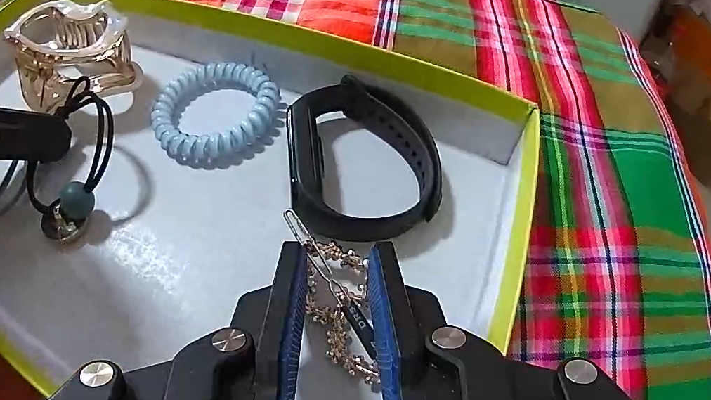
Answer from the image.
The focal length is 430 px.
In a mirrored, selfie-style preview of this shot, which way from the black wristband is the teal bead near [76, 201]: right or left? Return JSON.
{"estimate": "right"}
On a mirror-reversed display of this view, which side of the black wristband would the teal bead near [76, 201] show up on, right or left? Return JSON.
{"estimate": "right"}
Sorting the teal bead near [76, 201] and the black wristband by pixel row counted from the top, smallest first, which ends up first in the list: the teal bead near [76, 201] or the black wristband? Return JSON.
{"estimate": "the black wristband"}
